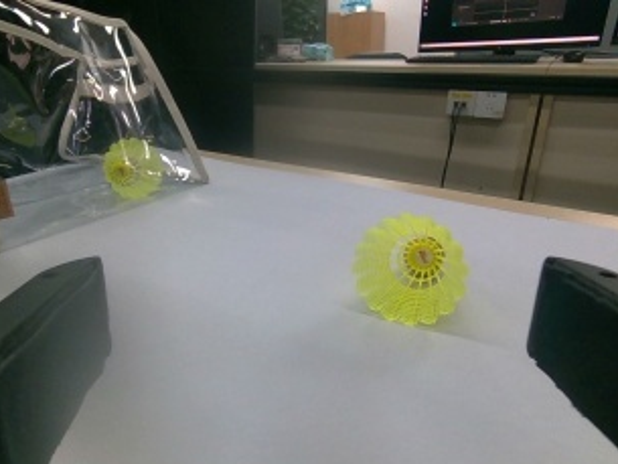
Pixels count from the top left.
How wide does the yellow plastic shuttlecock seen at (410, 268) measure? 2.5 in
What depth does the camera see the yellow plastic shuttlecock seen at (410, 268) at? 10.6 in
